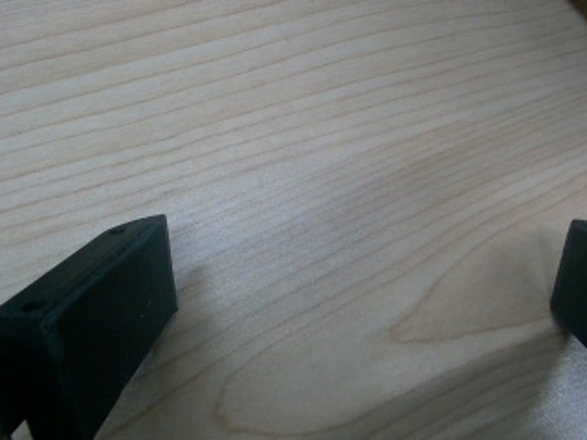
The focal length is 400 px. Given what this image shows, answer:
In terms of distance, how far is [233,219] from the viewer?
0.112m

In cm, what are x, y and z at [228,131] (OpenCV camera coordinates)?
(-2.0, -2.7, 12.5)

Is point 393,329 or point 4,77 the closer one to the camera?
point 393,329

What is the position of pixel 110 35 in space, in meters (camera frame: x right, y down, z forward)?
(-0.064, -0.065, 0.146)

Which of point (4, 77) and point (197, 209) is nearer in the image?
point (197, 209)

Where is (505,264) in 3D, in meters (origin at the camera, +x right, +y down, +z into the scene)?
(0.056, 0.012, 0.101)

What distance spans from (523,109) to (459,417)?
9.4 cm

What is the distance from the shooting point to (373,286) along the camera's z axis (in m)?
0.101

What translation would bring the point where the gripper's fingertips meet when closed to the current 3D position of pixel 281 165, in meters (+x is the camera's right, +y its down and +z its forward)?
(-0.022, -0.024, 0.006)

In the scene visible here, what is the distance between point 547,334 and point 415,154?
0.060 metres

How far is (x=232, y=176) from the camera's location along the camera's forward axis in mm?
118

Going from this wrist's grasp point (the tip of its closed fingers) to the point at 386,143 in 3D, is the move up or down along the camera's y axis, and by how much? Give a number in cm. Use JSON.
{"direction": "up", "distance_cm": 3.1}

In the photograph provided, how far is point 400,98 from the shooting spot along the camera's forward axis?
0.126 m

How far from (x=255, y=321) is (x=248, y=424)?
0.023 metres

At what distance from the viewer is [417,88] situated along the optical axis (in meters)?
0.127

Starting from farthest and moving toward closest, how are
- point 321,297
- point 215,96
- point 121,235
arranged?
point 215,96, point 321,297, point 121,235

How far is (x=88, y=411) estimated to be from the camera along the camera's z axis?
2.60 inches

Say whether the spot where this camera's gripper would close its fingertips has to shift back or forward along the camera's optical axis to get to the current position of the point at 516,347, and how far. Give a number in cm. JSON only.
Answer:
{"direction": "back", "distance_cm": 2.1}

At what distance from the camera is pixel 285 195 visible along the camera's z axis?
0.375 feet

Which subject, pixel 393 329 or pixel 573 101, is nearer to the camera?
pixel 393 329

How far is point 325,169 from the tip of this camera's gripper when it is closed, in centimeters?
2.5

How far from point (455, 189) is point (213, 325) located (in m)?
0.076

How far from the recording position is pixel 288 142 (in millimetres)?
122

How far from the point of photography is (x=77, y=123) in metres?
0.130

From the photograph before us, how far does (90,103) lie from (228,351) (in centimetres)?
9.2

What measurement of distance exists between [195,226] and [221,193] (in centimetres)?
1.2

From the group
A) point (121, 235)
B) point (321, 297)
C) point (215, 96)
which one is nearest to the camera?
point (121, 235)
